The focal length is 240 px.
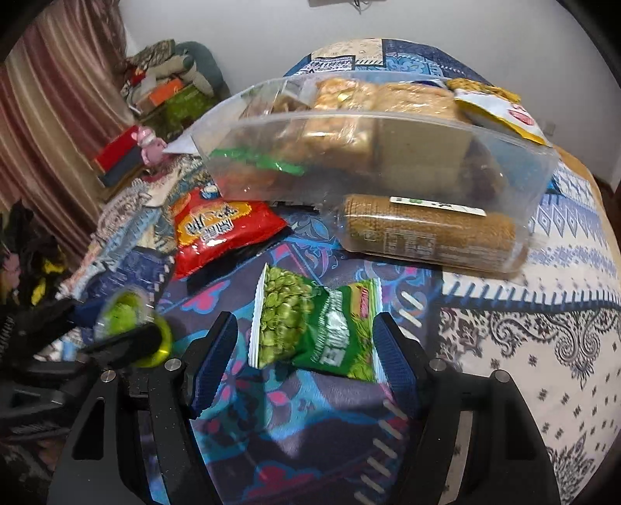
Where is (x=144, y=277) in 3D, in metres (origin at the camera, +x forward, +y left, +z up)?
(0.209, 0.165, -0.021)

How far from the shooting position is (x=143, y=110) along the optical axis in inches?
42.01

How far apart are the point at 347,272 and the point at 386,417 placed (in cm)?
8.7

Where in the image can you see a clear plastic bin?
(388, 155)

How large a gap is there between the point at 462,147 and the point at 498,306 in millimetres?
91

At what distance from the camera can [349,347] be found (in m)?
0.104

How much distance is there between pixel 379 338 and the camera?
0.101m

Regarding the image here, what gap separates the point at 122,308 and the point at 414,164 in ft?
0.656

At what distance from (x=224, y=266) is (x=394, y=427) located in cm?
15.2

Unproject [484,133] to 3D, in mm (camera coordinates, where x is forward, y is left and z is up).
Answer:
(84, -92, 64)

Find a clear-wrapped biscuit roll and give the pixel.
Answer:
(431,233)

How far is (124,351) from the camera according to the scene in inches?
3.36

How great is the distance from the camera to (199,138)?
147mm

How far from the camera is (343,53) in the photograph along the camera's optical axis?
38.7 cm

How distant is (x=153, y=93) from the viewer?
985 millimetres

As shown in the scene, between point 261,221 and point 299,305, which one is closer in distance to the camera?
point 299,305

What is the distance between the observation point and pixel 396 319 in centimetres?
11.9

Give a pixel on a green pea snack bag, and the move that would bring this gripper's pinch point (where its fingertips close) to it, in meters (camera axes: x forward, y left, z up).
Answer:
[310,330], offset (-0.024, -0.002, 0.004)

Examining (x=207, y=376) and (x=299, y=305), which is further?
(x=299, y=305)

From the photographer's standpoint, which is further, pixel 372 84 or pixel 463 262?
pixel 372 84
